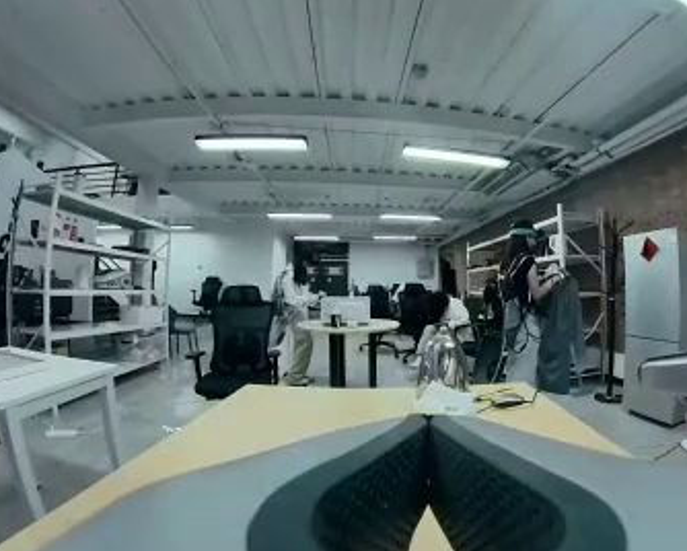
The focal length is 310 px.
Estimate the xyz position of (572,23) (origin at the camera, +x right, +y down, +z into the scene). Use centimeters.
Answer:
(143.0, -173.4, 133.9)

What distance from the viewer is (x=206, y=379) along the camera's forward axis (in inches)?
85.33

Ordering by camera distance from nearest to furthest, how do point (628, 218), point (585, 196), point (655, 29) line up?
1. point (655, 29)
2. point (628, 218)
3. point (585, 196)

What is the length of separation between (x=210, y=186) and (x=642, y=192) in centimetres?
583.9

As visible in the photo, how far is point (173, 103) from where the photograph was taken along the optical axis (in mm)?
2776

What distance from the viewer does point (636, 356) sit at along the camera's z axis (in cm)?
170.8

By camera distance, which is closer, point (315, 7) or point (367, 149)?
point (315, 7)

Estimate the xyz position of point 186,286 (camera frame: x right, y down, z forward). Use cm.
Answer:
(-277.6, 20.3, 541.5)

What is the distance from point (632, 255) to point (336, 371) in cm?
278.3

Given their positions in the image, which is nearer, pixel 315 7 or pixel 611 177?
pixel 315 7

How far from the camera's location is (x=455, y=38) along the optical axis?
177.0 centimetres

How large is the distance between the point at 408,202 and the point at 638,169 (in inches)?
134.69

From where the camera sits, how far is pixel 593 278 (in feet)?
9.249

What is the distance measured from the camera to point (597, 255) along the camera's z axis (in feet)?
8.868

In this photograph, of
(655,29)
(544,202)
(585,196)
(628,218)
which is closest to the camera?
(655,29)

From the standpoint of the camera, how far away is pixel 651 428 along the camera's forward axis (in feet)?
4.666

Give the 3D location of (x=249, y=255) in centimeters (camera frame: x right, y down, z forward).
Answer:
(-160.0, -32.6, 536.0)

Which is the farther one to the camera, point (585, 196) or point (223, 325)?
point (585, 196)

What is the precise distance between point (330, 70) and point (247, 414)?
2.560m

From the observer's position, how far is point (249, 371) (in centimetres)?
242.4

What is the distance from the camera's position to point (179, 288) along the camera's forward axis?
542.3cm

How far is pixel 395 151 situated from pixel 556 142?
197.7 cm

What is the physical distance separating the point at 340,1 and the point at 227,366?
105.61 inches
